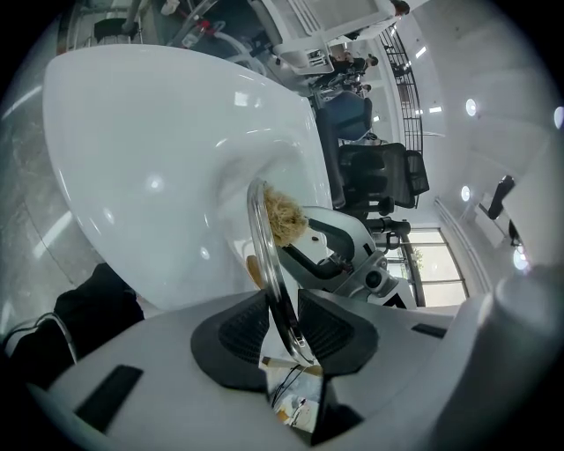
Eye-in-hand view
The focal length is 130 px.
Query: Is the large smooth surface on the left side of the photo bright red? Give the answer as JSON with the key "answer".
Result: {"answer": "no"}
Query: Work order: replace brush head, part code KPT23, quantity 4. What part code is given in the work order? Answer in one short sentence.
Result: The part code is KPT23.
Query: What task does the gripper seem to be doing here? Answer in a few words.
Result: Scrubbing a white basin or toilet
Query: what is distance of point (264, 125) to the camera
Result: ~14.6 cm
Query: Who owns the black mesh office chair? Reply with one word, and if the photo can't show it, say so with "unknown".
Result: Unknown
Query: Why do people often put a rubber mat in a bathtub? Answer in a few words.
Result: To keep from slipping
